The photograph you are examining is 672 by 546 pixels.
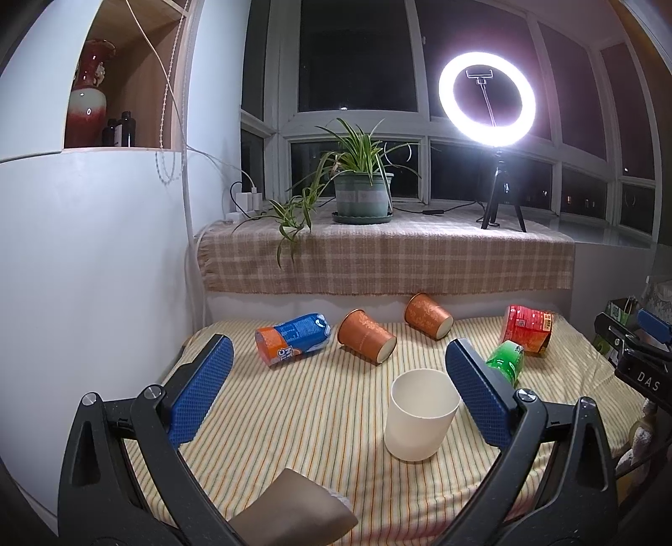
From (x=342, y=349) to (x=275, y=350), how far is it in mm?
127

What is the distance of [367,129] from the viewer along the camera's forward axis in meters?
1.091

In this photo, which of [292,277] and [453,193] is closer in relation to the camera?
[292,277]

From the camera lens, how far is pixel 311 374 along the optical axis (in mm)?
388

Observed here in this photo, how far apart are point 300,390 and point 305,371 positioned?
0.046m

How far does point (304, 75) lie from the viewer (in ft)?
3.388

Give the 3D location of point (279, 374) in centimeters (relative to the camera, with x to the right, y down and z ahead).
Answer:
(-9.3, 17.6, 38.7)

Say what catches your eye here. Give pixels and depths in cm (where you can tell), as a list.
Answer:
- striped cloth (311, 415): 30.5 cm
- plant (363, 189): 55.7 cm
- red cup (526, 330): 35.5 cm
- ring light (487, 98)
- white cup (421, 413)

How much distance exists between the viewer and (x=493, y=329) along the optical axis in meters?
0.473

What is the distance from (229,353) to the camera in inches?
4.18

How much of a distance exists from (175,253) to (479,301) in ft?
2.206

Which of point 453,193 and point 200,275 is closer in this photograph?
point 200,275

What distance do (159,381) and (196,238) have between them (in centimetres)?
32.2

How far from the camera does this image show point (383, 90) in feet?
3.416

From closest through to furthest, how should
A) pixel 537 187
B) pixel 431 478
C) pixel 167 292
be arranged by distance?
pixel 431 478 < pixel 167 292 < pixel 537 187

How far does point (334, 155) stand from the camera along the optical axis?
20.61 inches

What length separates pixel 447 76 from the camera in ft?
1.557

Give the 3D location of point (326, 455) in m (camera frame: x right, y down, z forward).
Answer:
(-0.012, 0.221, 0.243)
